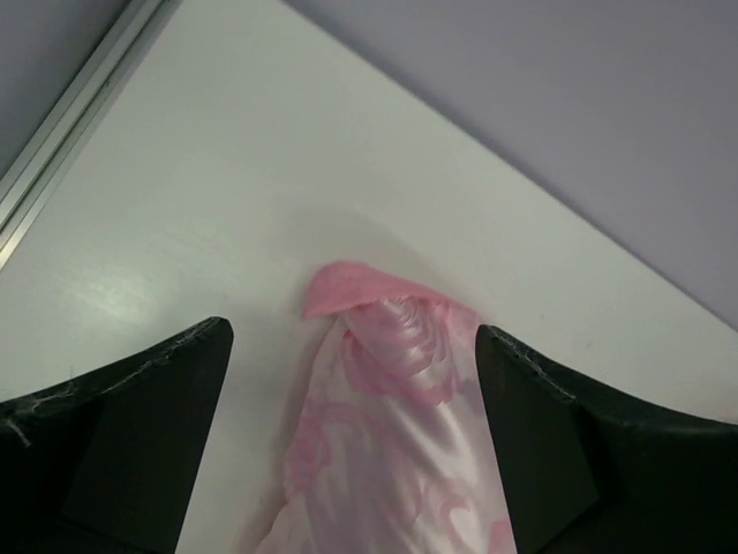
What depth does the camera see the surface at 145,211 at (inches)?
About 14.9 in from the camera.
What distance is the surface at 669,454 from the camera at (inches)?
That's 2.1 in.
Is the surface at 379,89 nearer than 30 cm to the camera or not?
no
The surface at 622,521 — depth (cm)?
It's roughly 6.6 cm from the lens.
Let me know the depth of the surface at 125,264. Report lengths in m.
I'd estimate 0.368 m.
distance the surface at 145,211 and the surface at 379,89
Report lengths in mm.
That's roughly 267 mm.
